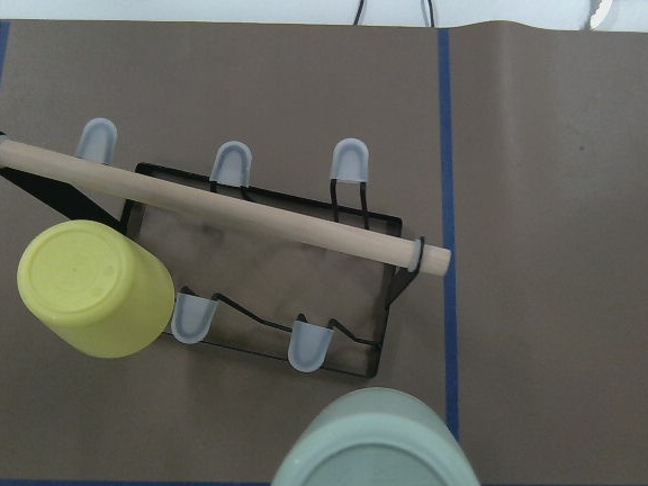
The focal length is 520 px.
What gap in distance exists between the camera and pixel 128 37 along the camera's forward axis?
19.10 inches

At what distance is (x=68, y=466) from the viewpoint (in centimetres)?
40.4

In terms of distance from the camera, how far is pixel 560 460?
400 millimetres

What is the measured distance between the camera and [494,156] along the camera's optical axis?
1.497ft

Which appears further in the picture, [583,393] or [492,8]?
[492,8]

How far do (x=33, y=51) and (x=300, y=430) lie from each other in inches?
16.18

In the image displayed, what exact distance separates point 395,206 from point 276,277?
11.8 centimetres

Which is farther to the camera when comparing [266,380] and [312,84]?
[312,84]

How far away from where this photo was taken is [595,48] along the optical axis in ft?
1.57

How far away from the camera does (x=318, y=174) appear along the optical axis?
454 millimetres

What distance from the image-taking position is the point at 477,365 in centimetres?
41.7

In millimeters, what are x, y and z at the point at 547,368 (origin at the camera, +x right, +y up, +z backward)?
(181, -102, -416)

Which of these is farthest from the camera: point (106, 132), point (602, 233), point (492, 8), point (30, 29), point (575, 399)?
point (492, 8)

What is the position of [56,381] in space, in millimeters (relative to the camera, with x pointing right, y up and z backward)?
(-212, -110, -417)

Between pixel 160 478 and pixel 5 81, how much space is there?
1.217ft

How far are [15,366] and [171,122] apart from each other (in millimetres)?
238

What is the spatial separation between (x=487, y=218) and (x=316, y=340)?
0.24 metres

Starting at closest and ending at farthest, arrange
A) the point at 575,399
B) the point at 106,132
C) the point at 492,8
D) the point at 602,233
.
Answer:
the point at 106,132, the point at 575,399, the point at 602,233, the point at 492,8

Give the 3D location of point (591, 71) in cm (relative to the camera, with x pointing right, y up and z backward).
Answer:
(24.4, 15.7, -47.3)

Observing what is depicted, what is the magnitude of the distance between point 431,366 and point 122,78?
369mm

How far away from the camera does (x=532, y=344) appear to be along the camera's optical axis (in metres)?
0.42

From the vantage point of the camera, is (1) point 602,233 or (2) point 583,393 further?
(1) point 602,233

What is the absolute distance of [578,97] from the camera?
1.533 ft
